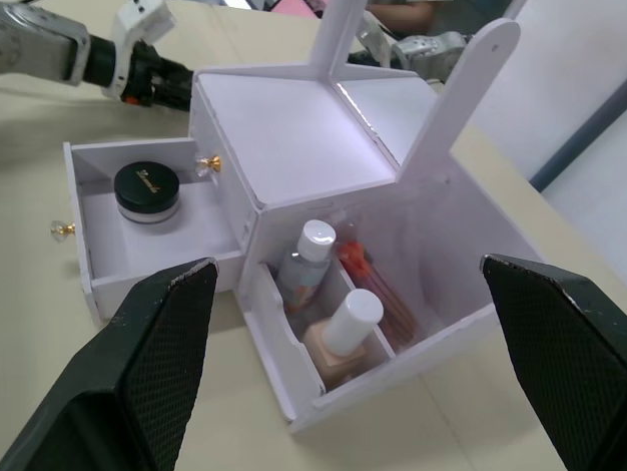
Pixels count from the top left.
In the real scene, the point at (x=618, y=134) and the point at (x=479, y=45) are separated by 63.1 cm, point to point.
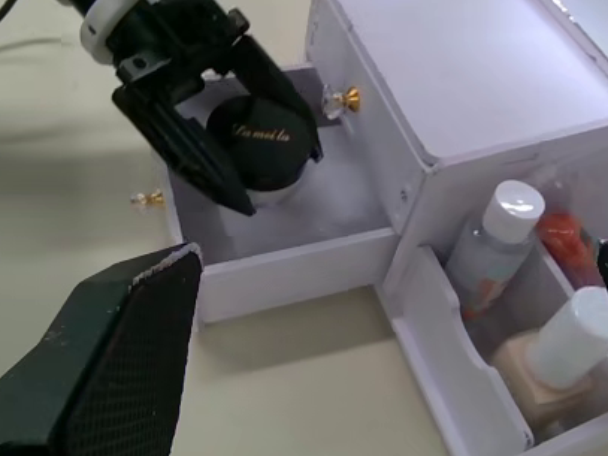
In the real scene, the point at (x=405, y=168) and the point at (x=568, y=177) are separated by 8.5 cm, point to point.
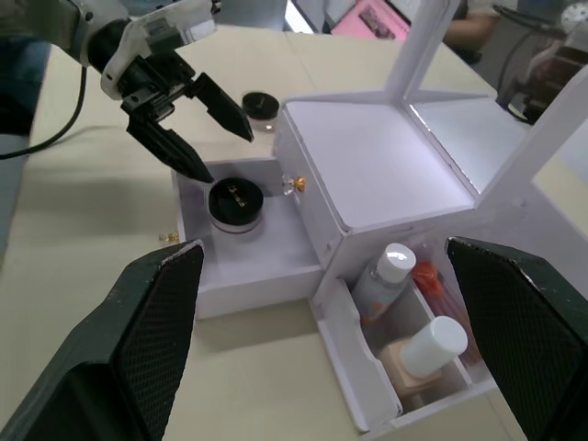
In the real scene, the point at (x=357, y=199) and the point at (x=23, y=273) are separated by 29.2 cm, point to point.
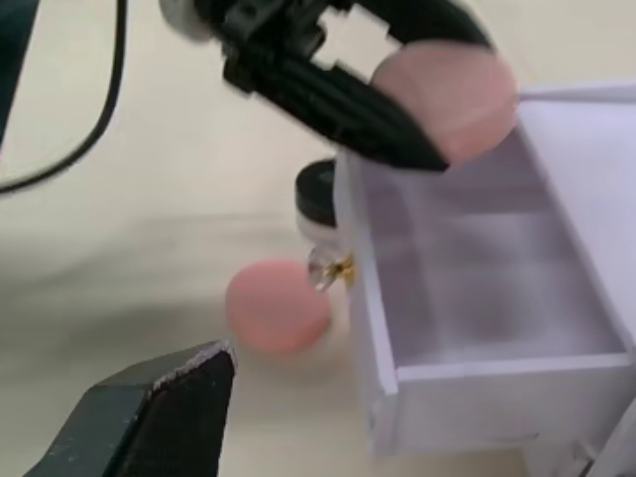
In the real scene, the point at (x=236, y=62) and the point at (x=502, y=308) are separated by 13.8 cm, point to point.
